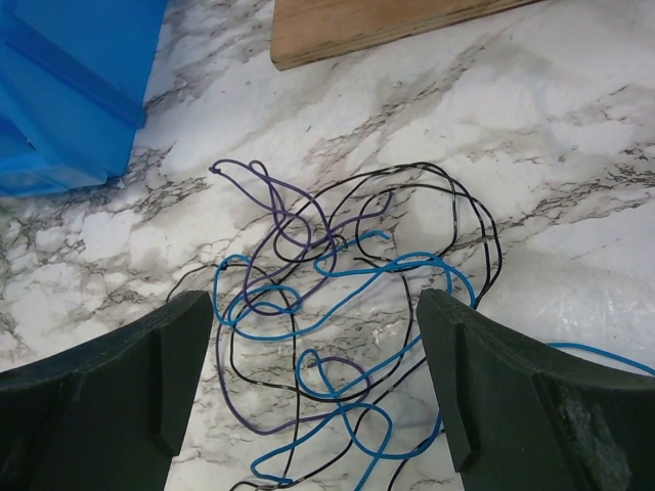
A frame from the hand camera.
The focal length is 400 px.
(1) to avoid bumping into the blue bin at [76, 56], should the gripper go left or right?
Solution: Right.
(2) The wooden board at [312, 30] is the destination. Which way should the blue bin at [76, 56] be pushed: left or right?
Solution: Right.
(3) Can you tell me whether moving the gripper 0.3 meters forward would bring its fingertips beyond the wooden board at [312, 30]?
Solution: Yes.
